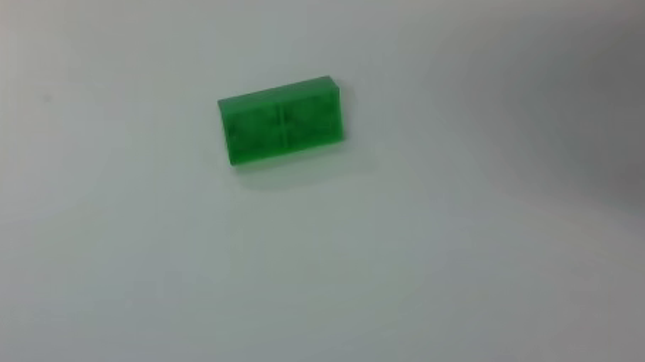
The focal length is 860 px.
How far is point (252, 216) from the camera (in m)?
0.227
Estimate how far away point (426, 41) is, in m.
0.243
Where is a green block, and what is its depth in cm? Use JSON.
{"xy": [293, 118], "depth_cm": 22.7}
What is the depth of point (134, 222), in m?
0.228
